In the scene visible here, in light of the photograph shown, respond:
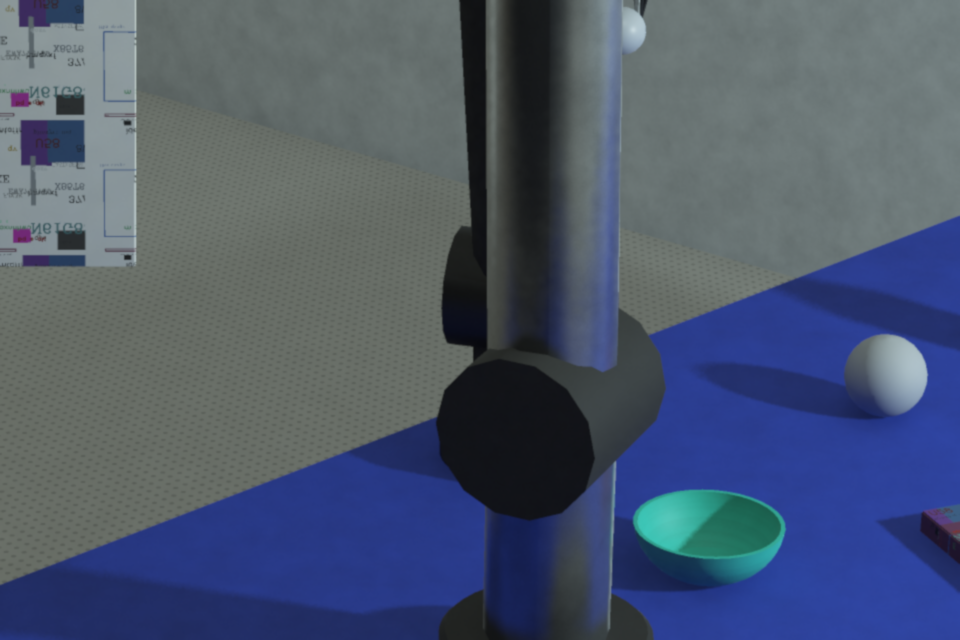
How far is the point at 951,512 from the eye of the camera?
2.114m

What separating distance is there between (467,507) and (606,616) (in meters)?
0.278

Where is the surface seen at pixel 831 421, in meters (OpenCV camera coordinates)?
(0.276, 0.080, 2.293)

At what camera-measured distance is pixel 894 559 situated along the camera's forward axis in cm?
208.0

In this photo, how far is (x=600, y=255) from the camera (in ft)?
5.824

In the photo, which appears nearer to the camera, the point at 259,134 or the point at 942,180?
the point at 942,180

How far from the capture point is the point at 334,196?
5.209 metres

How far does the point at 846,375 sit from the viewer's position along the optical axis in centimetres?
229.0

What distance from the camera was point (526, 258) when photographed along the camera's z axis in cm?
176.8

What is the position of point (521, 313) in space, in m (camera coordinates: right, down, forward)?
(0.025, -0.004, 1.783)

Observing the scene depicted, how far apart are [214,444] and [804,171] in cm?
115.7

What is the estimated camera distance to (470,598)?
1943 mm

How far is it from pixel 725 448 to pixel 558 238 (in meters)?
0.527

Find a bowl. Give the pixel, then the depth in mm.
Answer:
[708,535], 2089 mm

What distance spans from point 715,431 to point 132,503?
76.03 inches

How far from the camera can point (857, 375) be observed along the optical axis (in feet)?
7.468

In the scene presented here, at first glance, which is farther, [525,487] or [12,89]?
[12,89]

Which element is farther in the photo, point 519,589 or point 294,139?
point 294,139
